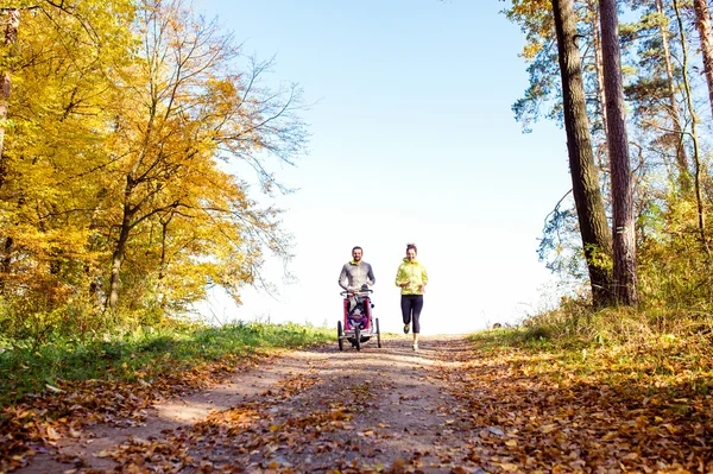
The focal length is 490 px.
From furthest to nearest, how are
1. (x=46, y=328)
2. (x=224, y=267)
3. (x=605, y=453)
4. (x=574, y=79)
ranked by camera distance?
(x=224, y=267), (x=574, y=79), (x=46, y=328), (x=605, y=453)

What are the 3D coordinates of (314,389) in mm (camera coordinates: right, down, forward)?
(-585, 2111, 6785)

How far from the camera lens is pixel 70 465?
4078 millimetres

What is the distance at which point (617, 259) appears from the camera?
8.93m

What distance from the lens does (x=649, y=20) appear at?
17312 millimetres

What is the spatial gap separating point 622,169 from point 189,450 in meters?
8.62

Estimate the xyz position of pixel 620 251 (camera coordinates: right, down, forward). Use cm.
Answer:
(479, 26, 887)

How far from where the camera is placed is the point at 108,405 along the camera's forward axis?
5.55m

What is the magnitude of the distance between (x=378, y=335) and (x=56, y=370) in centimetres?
662

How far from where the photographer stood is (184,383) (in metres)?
7.06

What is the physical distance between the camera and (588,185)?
32.6 feet

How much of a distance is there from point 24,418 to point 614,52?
10.7 m

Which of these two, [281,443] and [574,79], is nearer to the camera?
[281,443]

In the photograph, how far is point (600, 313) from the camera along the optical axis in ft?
28.1

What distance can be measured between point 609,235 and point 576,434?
20.4 feet

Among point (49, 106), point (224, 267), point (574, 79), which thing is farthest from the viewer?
point (224, 267)

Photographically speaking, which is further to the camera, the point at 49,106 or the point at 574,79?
the point at 49,106

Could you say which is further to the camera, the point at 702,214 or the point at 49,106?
the point at 49,106

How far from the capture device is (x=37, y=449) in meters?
4.22

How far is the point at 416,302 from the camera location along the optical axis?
11109mm

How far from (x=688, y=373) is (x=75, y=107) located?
18234 mm

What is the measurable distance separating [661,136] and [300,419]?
20.9 m

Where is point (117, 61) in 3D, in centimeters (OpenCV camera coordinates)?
(-583, -428, 1190)
